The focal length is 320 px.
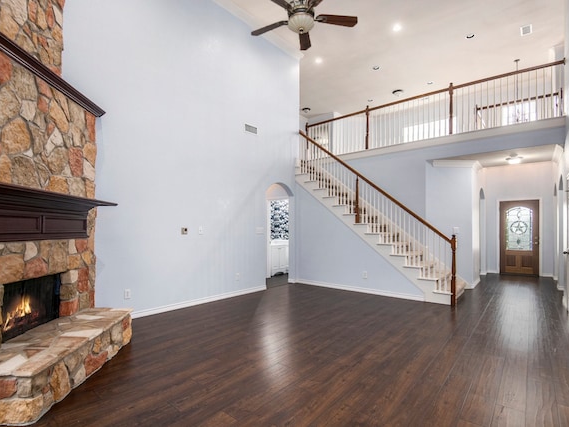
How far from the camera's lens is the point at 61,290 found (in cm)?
328

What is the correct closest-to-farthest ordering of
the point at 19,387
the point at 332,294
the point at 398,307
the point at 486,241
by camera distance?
the point at 19,387, the point at 398,307, the point at 332,294, the point at 486,241

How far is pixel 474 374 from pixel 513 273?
24.7 feet

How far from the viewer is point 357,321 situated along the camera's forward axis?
434cm

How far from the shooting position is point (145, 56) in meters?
4.56

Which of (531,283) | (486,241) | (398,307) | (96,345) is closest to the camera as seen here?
(96,345)

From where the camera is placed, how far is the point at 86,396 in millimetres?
2390

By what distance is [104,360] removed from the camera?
2934 mm

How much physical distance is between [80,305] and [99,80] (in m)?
2.79

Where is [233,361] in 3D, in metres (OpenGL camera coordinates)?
(-0.49, -1.42, -3.04)

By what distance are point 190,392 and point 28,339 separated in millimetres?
1429

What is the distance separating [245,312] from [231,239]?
1.53 meters

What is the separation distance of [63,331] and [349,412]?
251 cm

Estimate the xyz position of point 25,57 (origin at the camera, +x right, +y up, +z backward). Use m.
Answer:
(-2.18, 1.31, -2.64)

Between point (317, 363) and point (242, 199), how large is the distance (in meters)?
3.66

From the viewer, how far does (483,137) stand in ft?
19.6

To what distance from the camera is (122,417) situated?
214 centimetres

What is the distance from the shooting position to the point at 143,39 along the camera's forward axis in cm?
454

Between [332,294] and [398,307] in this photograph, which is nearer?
[398,307]

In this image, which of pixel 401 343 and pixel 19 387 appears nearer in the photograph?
pixel 19 387

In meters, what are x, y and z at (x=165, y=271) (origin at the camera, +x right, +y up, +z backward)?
(-1.79, -0.87, -4.75)

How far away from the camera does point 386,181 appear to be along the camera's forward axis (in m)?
7.38

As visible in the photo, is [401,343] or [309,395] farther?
[401,343]
